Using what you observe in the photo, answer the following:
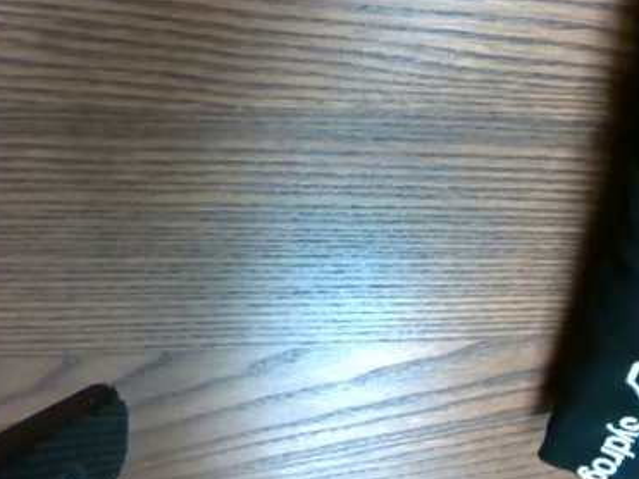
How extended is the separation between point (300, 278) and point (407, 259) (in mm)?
38

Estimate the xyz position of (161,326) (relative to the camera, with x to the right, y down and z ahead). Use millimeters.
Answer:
(-55, 31, 209)

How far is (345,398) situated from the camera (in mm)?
229

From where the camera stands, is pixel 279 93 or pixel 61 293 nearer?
pixel 279 93

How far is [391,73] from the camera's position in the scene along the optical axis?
6.57 inches

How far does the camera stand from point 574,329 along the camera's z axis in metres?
0.217

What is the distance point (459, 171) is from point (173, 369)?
12.8cm

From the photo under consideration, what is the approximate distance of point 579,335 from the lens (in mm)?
197

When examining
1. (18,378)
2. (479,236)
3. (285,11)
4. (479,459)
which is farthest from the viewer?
(479,459)

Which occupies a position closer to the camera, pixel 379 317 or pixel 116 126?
pixel 116 126

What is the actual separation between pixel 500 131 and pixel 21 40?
142mm

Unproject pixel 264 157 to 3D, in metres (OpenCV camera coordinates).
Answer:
(-0.017, -0.026, 0.179)

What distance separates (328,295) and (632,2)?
0.139 m

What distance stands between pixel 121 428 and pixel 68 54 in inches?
4.32

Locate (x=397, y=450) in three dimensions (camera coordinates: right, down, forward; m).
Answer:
(0.034, 0.092, 0.245)

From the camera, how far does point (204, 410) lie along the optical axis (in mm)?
229

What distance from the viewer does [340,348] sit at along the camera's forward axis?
217mm

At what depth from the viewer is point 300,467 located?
24.7cm

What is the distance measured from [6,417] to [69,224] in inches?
3.46

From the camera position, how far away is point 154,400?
22.5 cm

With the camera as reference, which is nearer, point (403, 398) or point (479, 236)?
point (479, 236)

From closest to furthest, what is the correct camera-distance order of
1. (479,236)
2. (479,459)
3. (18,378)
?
(479,236)
(18,378)
(479,459)

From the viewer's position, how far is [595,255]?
0.201 metres
